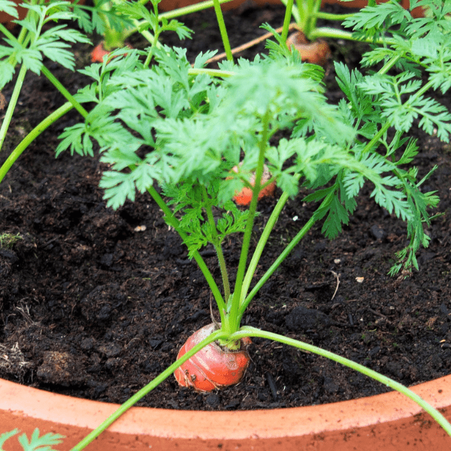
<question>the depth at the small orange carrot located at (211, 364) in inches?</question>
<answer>In camera coordinates, the small orange carrot located at (211, 364) has a depth of 14.4 inches.</answer>
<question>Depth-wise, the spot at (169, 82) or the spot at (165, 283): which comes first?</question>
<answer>For the spot at (169, 82) versus the spot at (165, 283), closer to the camera is the spot at (169, 82).</answer>
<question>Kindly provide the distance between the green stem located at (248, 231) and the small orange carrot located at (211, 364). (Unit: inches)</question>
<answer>The actual distance between the green stem located at (248, 231) and the small orange carrot located at (211, 364) is close to 3.0 inches.</answer>
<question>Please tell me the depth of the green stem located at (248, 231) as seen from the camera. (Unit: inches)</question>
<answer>The estimated depth of the green stem located at (248, 231) from the camera is 12.8 inches.</answer>
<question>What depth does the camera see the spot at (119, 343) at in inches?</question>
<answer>The spot at (119, 343) appears at a camera distance of 15.7 inches.</answer>
